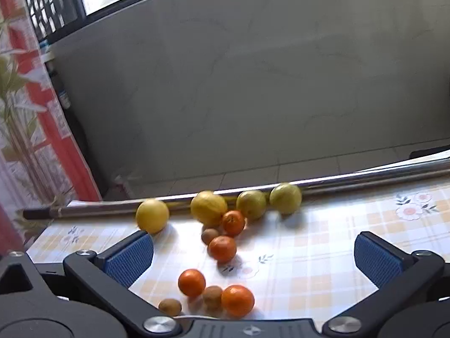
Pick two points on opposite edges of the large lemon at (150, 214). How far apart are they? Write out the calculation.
True size: about 5.4 cm
Edge pixels: (137, 208), (166, 222)
Apparent size = sqrt((166 - 137)^2 + (222 - 208)^2) = 32 px
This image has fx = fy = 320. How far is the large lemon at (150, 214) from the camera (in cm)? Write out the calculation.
Depth = focal length * true size / apparent size = 320 * 5.4 / 32 = 54.0 cm
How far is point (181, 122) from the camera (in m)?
1.588
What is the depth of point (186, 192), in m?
1.618
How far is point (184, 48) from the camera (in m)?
1.404
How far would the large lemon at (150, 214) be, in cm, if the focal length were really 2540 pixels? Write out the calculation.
Depth = focal length * true size / apparent size = 2540 * 5.4 / 32 = 428.6 cm
